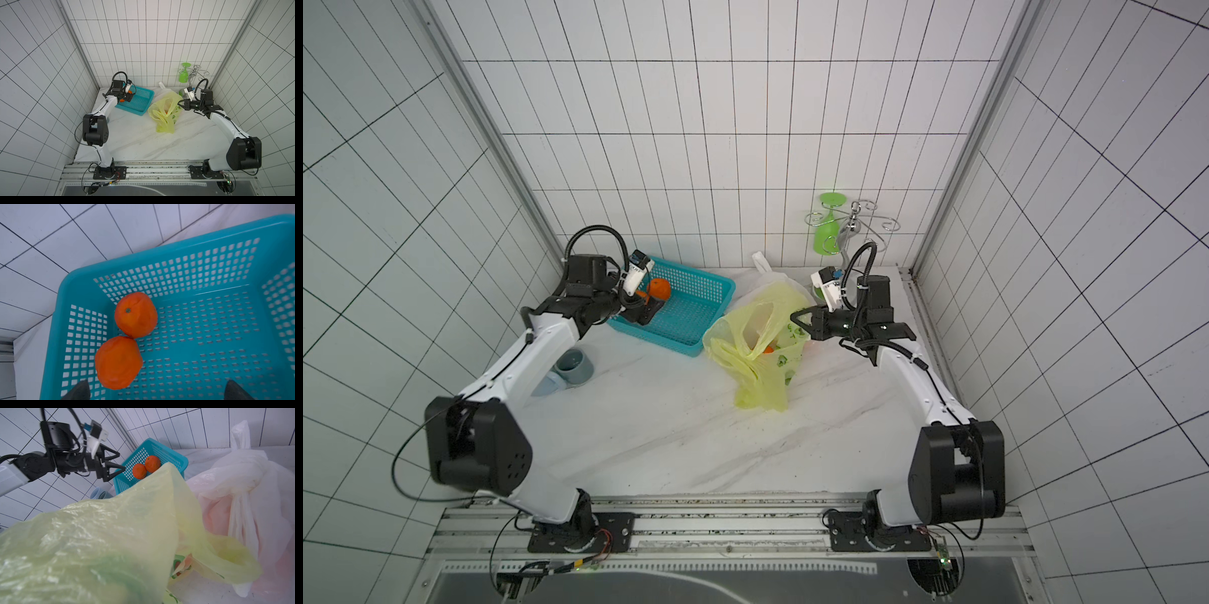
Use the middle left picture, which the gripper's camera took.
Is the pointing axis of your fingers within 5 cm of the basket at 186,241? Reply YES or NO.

NO

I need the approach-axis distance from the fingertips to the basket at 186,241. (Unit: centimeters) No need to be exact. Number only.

15

